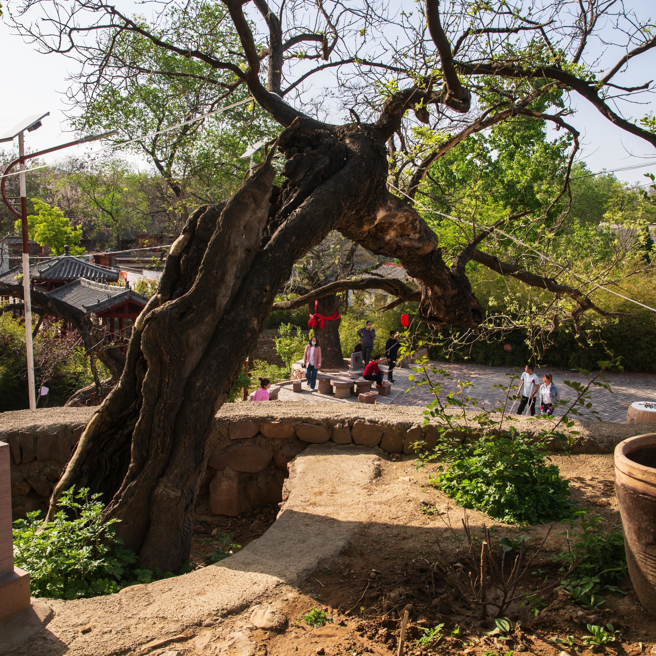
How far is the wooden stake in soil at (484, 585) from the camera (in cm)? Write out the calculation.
Endpoints: (484, 541), (483, 620)
Physical size ≈ 38.8 cm
Size in the image = √((484 - 483)² + (620 - 541)²) = 79 px
Focal length ≈ 590 px
Distance from the camera = focal length × physical size / size in the image = 590 × 38.8 / 79 = 289.8 cm
